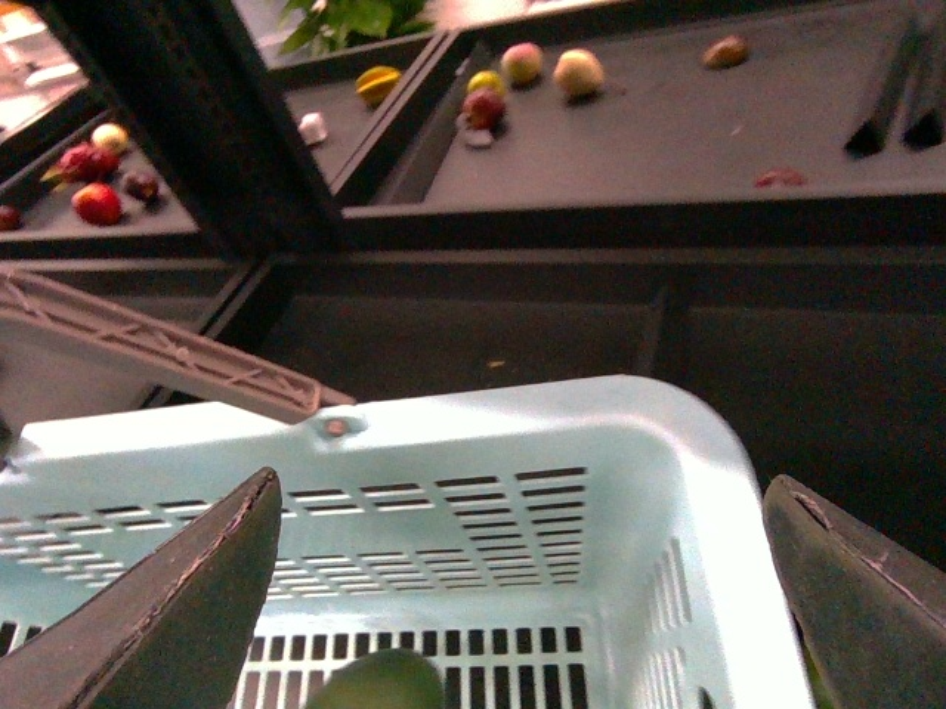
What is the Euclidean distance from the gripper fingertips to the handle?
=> about 157 millimetres
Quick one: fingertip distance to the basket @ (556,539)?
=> about 179 millimetres
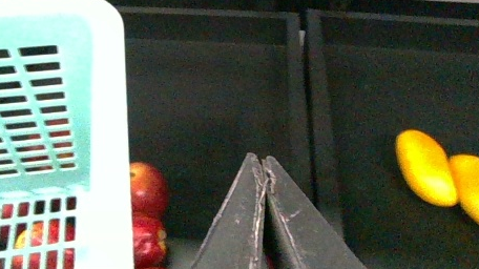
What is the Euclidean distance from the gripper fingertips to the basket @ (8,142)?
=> about 309 millimetres
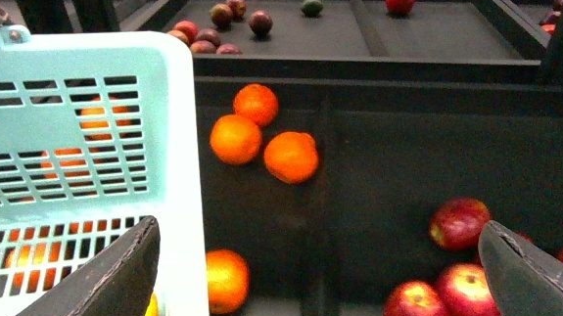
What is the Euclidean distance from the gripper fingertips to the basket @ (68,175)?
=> about 346 millimetres
